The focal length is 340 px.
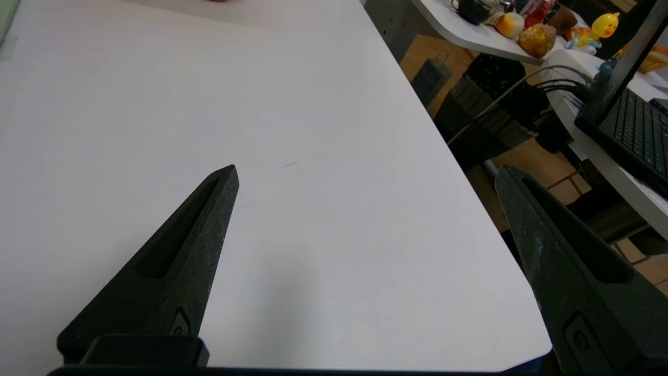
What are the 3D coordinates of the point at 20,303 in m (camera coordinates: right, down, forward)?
(-0.155, 0.055, 0.164)

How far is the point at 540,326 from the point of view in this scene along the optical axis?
11.21 inches

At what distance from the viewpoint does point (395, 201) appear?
1.011ft

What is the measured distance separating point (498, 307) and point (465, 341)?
52 millimetres

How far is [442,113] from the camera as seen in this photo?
5.194ft

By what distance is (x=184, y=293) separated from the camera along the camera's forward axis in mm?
77

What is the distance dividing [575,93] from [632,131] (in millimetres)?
106

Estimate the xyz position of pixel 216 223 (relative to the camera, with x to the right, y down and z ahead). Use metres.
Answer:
(-0.035, 0.010, 0.100)

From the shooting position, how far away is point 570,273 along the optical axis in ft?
0.255

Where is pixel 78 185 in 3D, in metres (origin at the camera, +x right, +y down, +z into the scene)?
(-0.161, -0.003, 0.209)

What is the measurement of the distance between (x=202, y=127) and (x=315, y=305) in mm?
167

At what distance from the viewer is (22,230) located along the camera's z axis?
0.600 feet

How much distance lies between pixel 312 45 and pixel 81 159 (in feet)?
0.954

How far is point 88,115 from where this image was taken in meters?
0.241

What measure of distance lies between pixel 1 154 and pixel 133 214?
0.084 metres

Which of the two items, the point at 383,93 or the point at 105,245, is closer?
the point at 105,245

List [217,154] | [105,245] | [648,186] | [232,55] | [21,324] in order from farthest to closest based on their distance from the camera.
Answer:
[648,186], [232,55], [217,154], [105,245], [21,324]

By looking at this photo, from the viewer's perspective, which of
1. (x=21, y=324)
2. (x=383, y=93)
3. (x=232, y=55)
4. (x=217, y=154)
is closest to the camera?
(x=21, y=324)

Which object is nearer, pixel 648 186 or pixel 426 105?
pixel 648 186

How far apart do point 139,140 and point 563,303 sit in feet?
0.869

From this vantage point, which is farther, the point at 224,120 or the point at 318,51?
the point at 318,51

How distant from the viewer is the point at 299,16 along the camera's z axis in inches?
17.79

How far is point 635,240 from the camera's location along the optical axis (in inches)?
41.74
